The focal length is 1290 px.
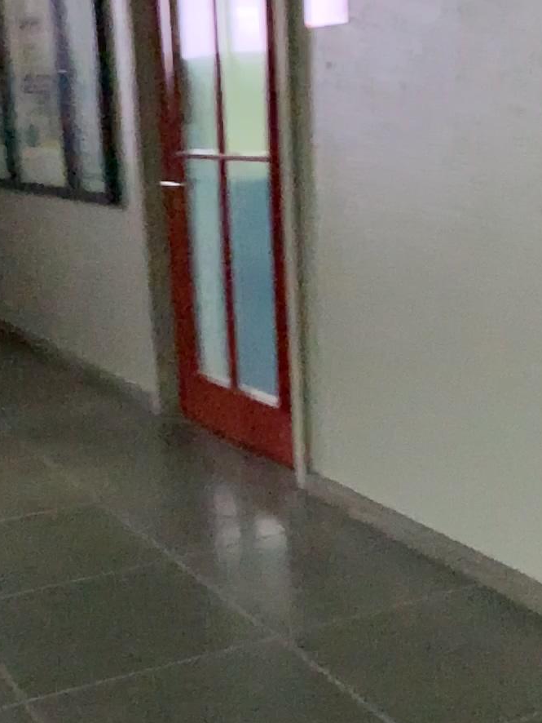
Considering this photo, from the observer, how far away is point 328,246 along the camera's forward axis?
4.17 metres

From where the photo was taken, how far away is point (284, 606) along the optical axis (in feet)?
11.4

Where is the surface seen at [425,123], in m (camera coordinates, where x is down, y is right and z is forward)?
(-0.63, 0.41, 3.58)

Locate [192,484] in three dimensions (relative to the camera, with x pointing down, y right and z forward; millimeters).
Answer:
(439, -278, 4600)

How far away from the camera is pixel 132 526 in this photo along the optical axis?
4.17 meters

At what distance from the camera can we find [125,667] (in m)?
3.16

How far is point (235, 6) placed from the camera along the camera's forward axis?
15.1 ft

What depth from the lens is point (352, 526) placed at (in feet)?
13.3

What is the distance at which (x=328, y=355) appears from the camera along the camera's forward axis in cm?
426

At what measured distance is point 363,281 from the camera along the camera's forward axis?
13.0 feet

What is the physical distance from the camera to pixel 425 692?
2976 mm
